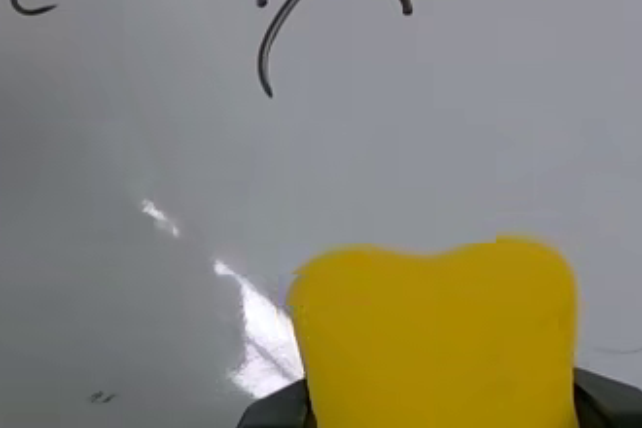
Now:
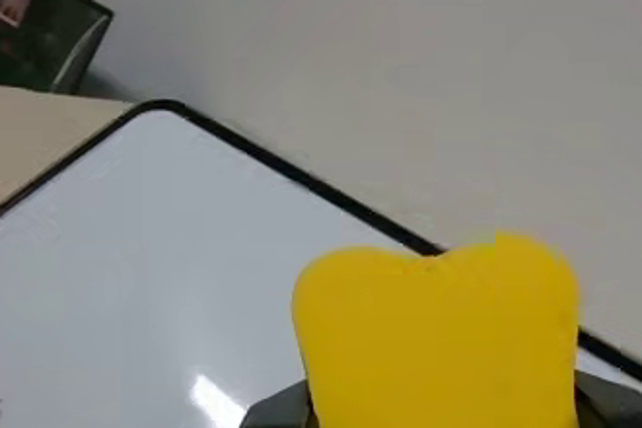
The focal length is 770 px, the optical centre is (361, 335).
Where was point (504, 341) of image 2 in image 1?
moved
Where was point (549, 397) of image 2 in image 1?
moved
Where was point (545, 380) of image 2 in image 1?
moved
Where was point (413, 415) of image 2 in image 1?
moved
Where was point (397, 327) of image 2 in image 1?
moved
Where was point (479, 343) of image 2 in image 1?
moved
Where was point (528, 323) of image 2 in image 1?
moved
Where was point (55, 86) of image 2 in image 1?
out of view
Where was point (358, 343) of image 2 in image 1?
moved
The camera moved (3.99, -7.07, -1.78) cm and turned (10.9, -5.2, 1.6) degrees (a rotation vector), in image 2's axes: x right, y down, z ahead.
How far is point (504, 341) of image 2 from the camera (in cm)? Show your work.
Match in image 1: it moved, so can't triangulate
Depth by eye ≈ 9.2 cm
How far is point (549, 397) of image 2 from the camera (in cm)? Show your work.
Match in image 1: it moved, so can't triangulate
Depth by eye ≈ 8.8 cm
